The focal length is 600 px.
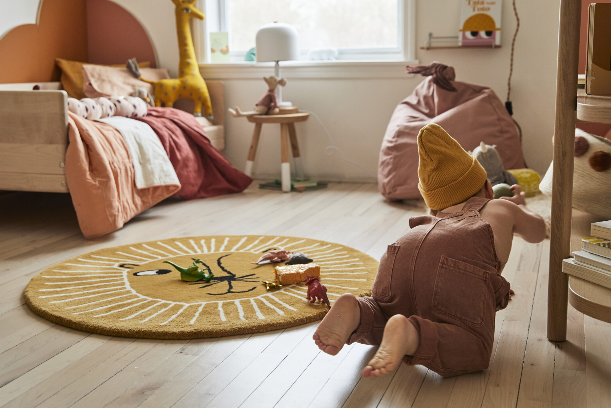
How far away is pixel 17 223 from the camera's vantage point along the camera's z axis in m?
2.74

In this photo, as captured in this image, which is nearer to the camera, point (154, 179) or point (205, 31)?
point (154, 179)

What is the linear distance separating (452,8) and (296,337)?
252 centimetres

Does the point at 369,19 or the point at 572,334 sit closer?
the point at 572,334

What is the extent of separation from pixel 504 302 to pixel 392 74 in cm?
244

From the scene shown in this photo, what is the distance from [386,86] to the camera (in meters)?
3.57

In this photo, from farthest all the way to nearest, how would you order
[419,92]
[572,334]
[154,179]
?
[419,92]
[154,179]
[572,334]

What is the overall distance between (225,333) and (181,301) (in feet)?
0.86

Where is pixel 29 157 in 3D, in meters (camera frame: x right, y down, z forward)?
(-1.13, -0.19, 2.46)

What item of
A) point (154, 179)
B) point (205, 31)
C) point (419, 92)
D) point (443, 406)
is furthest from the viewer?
point (205, 31)

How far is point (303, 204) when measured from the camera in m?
3.08

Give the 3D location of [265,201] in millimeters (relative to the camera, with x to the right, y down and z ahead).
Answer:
(-211, -16, 3190)

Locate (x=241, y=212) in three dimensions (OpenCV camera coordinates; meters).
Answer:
(-0.31, 0.04, 2.91)

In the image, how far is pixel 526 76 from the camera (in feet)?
10.8

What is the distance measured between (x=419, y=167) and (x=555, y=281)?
406 millimetres

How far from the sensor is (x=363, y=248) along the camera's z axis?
2.22 m

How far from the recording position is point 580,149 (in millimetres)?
1828

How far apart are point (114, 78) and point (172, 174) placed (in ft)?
3.52

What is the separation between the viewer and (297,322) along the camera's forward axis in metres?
1.53

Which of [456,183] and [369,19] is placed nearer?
[456,183]

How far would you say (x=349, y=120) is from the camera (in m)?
3.69

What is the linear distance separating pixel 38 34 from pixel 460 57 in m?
2.56

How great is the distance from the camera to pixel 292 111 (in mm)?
3510
